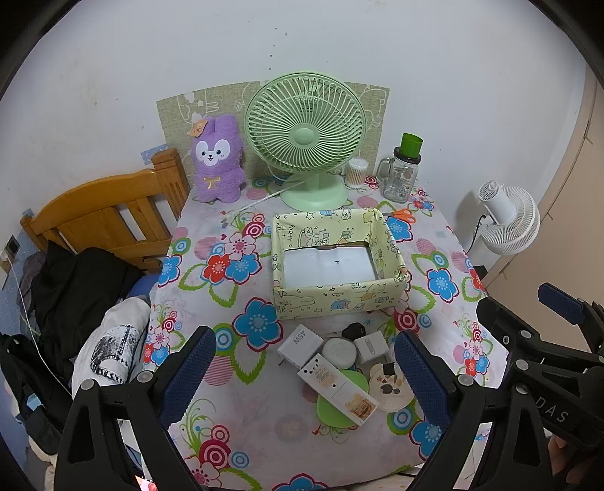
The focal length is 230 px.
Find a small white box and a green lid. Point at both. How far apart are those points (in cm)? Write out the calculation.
Small white box: pixel (302, 343), depth ≈ 32.8 cm
Green lid: pixel (410, 144), depth ≈ 44.5 cm
Offset across the image ≈ 46.6 cm
Depth offset = 44.5 - 32.8 = 11.7 cm
Distance = √(offset across the image² + depth offset²) = √(46.6² + 11.7²) = 48.0 cm
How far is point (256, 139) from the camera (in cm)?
38.0
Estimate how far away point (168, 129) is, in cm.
45.7
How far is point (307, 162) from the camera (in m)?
0.397
